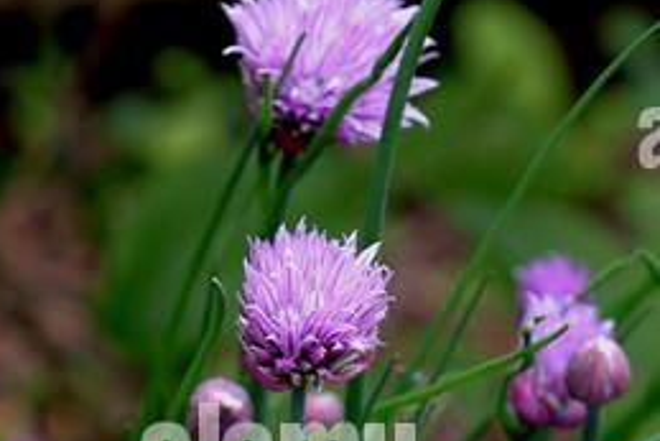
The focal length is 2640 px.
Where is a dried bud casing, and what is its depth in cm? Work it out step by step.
Position in the image: (600, 373)
Opposite edges: (587, 404), (612, 340)
Span in pixels = √((612 - 587)² + (404 - 340)²) = 69 px
Actual span ≈ 1.2 cm
Distance from the camera = focal length × actual span / span in pixels = 2640 × 1.2 / 69 = 45.9 cm
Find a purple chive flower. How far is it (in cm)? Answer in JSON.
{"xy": [322, 49], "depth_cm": 45.4}
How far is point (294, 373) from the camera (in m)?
0.414
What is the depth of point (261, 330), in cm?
41.2
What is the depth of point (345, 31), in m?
0.454
